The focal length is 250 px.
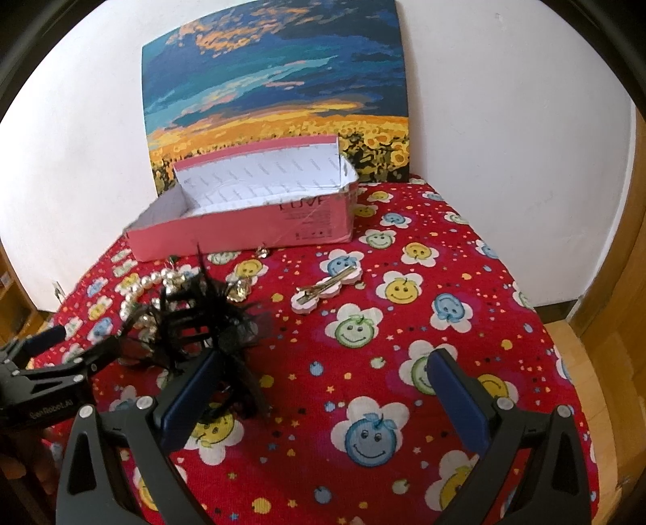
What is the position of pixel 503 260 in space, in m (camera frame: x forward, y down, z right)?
(0.541, -0.053, 0.488)

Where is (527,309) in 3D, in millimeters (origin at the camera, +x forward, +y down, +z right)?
(155, 24, 171)

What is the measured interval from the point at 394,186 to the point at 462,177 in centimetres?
19.3

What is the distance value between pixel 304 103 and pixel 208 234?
0.905 feet

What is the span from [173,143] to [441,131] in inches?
20.50

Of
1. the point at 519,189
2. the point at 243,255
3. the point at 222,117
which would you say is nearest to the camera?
the point at 243,255

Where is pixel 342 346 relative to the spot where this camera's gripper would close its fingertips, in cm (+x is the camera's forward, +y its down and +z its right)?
(2.6, 0.6, 1.1)

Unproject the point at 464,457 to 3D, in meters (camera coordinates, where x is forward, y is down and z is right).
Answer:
(0.087, 0.091, 0.073)

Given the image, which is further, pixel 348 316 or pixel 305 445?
pixel 348 316

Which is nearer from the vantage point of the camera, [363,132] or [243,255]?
[243,255]

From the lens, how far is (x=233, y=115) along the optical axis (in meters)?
0.341

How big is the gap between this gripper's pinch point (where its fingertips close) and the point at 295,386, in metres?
0.031

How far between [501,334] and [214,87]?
52.3cm

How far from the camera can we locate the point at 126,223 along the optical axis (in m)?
0.510

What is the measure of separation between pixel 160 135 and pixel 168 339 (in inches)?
17.97

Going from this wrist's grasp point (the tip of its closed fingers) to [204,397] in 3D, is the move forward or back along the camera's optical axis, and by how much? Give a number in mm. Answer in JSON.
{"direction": "back", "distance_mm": 43}

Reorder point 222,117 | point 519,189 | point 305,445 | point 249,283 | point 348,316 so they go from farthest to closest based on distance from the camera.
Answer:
point 519,189, point 222,117, point 249,283, point 348,316, point 305,445

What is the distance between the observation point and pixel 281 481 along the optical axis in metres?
0.090

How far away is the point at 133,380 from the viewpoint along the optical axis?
0.135 m

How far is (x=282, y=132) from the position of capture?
0.361 meters

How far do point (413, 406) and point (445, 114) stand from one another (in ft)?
1.618

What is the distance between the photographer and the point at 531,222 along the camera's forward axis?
47.5cm

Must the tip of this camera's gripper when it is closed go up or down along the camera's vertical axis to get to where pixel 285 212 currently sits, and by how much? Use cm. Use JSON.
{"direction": "up", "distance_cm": 9.9}

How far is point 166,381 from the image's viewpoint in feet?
0.448

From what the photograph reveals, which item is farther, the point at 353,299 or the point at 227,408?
the point at 353,299

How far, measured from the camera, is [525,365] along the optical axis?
0.118 meters

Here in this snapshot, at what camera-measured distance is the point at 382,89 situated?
0.312 metres
